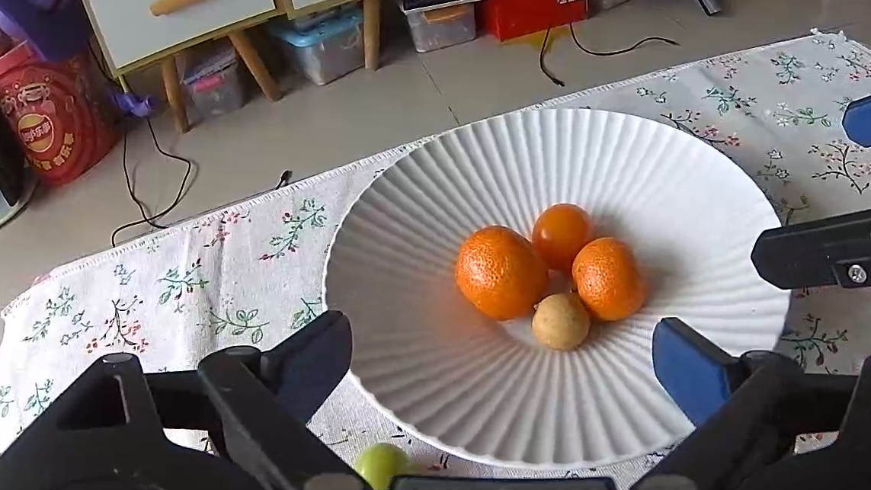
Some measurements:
Suppose someone mistakenly exchanged the positions of the yellow-green tomato at pixel column 381, row 463 and the tan fruit at pixel column 558, row 322. Would the tan fruit at pixel column 558, row 322 end up on the left or right of the yellow-green tomato at pixel column 381, row 463 from this camera's view?
left
Suppose wrapping paper unrolled sideways across the frame reached the yellow-green tomato at pixel column 381, row 463 first and the tan fruit at pixel column 558, row 322 second. Which edge, left or right, did it start at?
left
